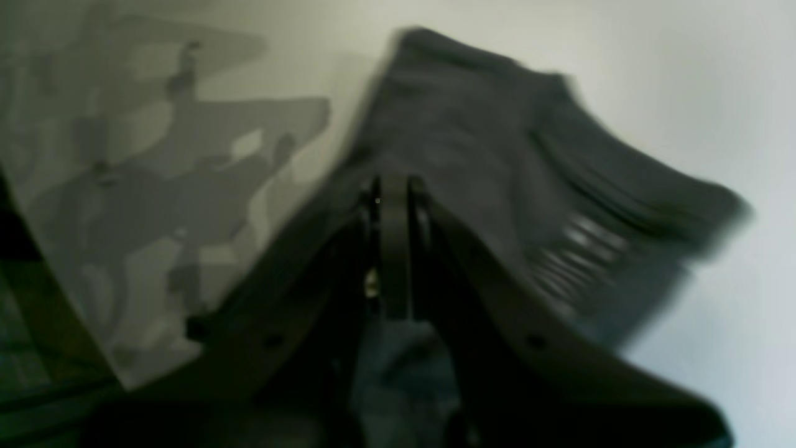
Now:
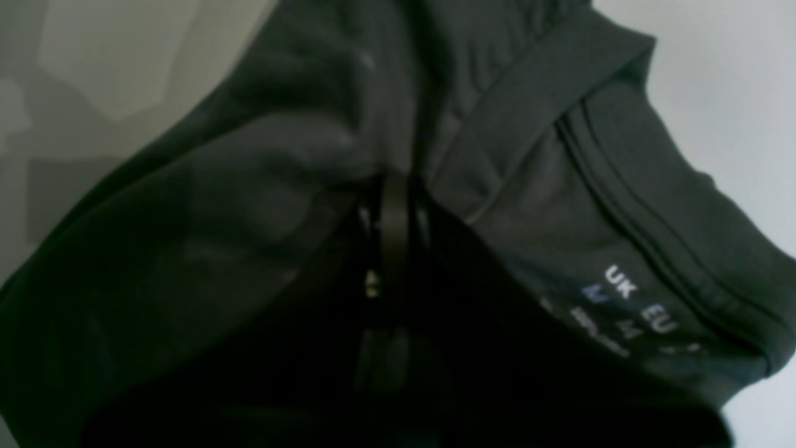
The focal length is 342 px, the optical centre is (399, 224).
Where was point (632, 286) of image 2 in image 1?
[623, 240]
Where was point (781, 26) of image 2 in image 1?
[692, 68]
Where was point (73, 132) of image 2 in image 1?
[292, 185]
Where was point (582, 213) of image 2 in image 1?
[579, 197]
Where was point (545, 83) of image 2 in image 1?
[541, 126]
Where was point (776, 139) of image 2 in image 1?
[709, 134]
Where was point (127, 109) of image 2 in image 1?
[317, 171]
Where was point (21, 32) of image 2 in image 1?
[270, 141]
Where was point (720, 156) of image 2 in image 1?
[669, 151]
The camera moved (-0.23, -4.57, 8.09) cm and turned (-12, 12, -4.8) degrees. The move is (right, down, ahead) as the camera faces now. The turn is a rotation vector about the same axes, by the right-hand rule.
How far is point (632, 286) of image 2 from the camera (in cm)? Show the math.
In image 1: (623, 240)
Lens distortion: small
Corrected for the turn = (623, 240) rotated by (12, -12, 4.8) degrees = (534, 184)
Disparity in y = 184 - 286 = -102 px
Pixels from centre = 184 - 224 = -40 px
Depth = (focal length · move down - pixels from centre · move ahead) / disparity = (342 · (-4.57) - (-40) · 8.09) / (-102) = (-1562.94 - (-323.6)) / (-102) = -1239.34 / (-102) = 12.2 cm
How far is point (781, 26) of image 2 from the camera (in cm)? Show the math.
In image 1: (692, 68)
Lens distortion: too large to triangulate
Depth ≈ 11.5 cm
